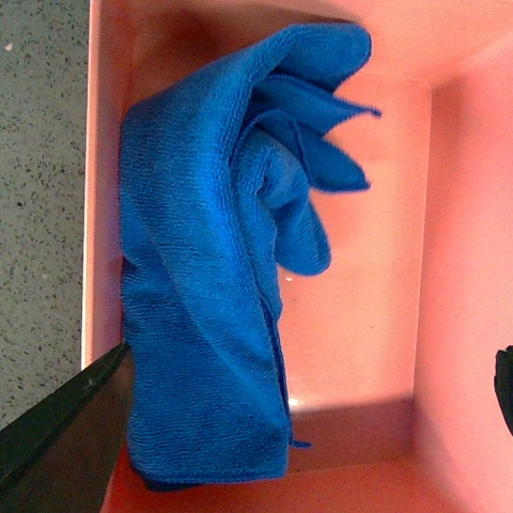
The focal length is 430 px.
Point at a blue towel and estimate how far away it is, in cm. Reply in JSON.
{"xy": [199, 268], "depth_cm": 22.2}
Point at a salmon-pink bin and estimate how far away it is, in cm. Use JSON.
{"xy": [476, 214], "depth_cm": 28.8}
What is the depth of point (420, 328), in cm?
33.6
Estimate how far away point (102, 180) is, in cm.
18.9
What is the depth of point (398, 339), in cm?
34.7
